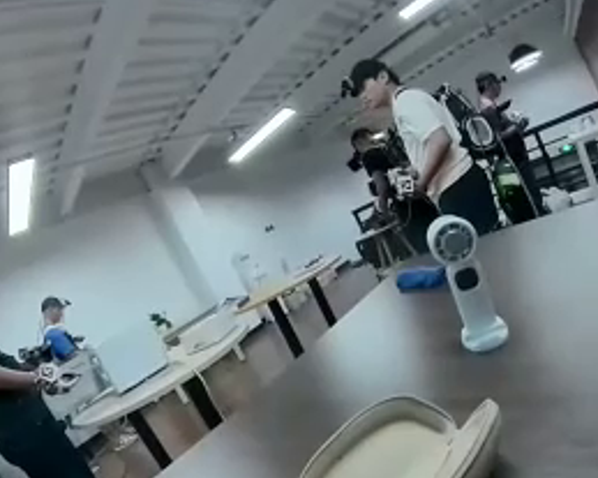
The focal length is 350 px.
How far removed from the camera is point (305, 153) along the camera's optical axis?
6081 millimetres

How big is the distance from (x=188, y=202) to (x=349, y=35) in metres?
3.11

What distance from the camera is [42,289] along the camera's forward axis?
337.7cm

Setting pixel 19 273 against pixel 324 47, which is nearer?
pixel 19 273

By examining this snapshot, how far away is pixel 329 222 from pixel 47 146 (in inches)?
160.77

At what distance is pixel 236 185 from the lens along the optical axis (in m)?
5.39

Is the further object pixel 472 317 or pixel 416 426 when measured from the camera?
pixel 472 317

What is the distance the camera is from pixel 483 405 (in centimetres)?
26.3

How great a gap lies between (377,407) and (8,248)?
4.53m

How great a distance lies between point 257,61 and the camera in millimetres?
3716

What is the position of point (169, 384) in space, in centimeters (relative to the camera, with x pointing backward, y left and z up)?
(-114.9, 47.2, -52.7)

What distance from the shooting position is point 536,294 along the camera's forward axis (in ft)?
1.75

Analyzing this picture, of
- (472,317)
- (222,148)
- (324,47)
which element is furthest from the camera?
(222,148)

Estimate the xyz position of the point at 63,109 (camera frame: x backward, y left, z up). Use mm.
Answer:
(-2790, 2019, 1306)

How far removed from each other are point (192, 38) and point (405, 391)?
11.836 ft

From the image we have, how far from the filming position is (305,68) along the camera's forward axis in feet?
16.18

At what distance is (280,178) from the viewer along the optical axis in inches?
228.45

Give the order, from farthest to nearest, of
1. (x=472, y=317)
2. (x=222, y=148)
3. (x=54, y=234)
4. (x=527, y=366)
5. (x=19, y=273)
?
(x=222, y=148)
(x=54, y=234)
(x=19, y=273)
(x=472, y=317)
(x=527, y=366)

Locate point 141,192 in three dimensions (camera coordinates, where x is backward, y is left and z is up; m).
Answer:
(-4.729, 2.157, 0.737)

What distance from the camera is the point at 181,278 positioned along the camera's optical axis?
4.59 m

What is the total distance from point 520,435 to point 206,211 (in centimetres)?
502.1

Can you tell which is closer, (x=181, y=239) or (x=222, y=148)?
(x=181, y=239)

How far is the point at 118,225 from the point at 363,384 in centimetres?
455.7
